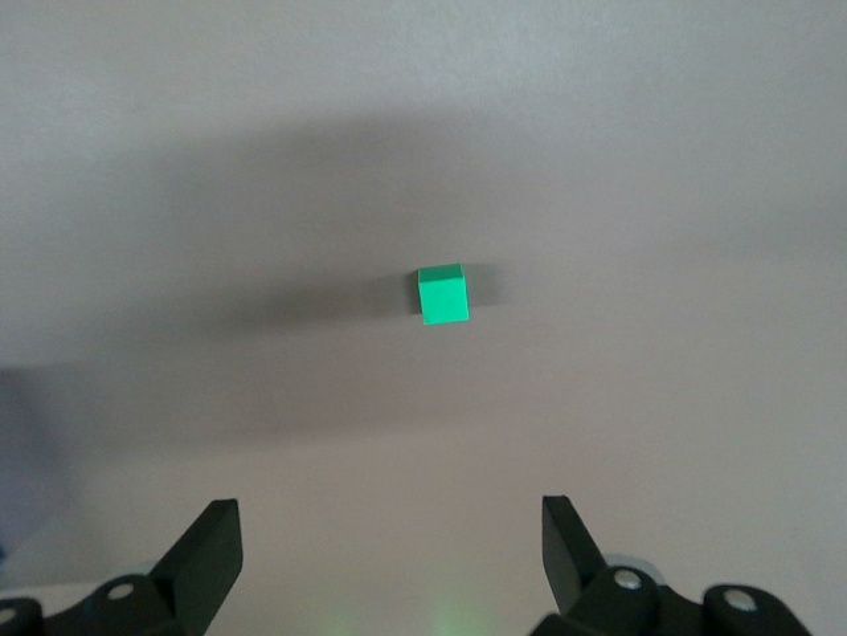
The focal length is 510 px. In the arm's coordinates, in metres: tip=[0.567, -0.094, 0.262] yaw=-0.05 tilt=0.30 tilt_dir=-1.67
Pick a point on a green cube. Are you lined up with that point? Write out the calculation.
Green cube: at (442, 285)
Going straight down, the gripper lands at: (414, 261)
Error right in the picture ≈ 0.022 m
Error up in the picture ≈ -0.009 m
Picture right, in the arm's axes = (cos(yaw), sin(yaw)) = (cos(-0.05), sin(-0.05)) = (0.999, -0.050)
Picture up, in the arm's axes = (-sin(yaw), cos(yaw)) = (0.050, 0.999)
Move = error right × picture right + error up × picture up = 0.022 × (0.999, -0.050) + (-0.009) × (0.050, 0.999) = (0.022, -0.010) m
Target = tip + move = (0.567, -0.094) + (0.022, -0.010) = (0.589, -0.104) m
Length of the move = √(0.022² + (-0.010)²) = 0.024 m
Lined up (within 0.02 m)? 0.024 ≥ 0.02, so no
